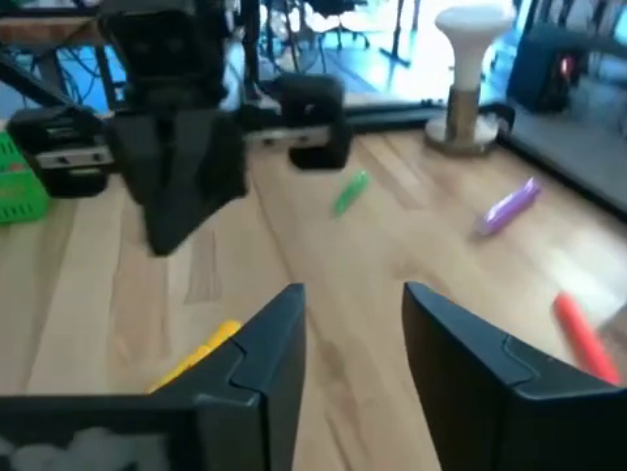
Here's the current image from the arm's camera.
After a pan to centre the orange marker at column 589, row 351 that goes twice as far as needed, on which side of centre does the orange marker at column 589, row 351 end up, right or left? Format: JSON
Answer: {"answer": "left"}
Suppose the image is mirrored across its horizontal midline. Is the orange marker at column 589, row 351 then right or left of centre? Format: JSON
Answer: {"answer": "right"}
